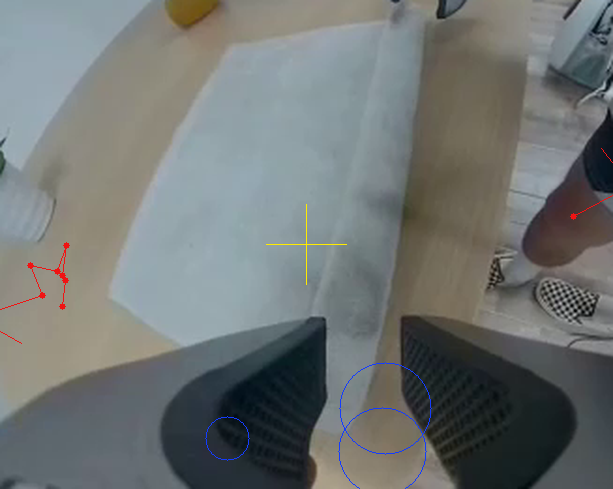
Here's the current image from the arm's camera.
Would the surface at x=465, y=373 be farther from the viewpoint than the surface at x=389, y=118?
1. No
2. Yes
1

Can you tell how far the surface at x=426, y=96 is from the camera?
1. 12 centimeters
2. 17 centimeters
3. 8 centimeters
2

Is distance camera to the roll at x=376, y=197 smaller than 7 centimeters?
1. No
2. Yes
1

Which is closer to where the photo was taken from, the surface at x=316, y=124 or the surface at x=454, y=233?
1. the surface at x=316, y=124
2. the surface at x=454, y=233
2

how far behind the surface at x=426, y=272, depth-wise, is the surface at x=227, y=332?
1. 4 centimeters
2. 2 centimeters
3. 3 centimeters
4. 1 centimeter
1

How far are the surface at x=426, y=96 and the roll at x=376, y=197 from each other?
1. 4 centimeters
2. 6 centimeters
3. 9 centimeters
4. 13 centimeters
3

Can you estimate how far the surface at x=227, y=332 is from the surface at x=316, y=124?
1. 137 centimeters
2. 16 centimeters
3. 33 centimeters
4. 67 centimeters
2

